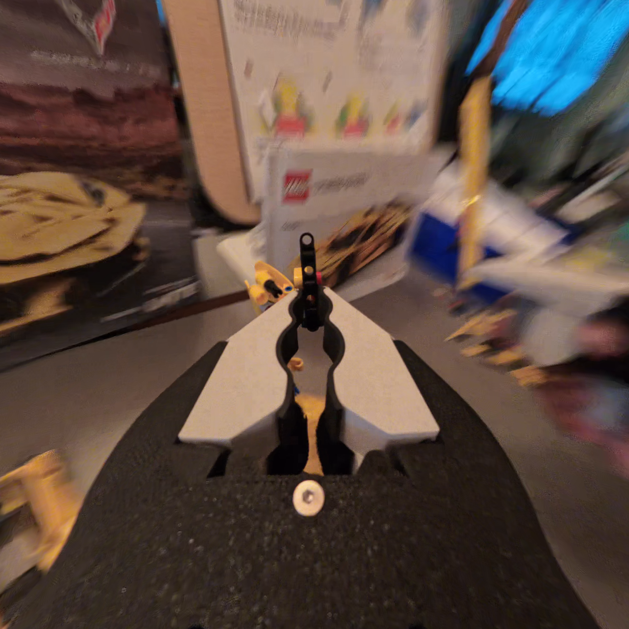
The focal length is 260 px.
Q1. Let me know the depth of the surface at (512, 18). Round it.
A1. approx. 116 inches

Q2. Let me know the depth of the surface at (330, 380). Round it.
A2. approx. 3 inches

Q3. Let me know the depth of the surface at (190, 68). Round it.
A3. approx. 8 inches

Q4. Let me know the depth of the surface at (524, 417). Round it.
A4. approx. 12 inches

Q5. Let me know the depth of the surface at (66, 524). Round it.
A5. approx. 7 inches

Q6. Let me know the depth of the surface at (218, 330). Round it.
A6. approx. 12 inches

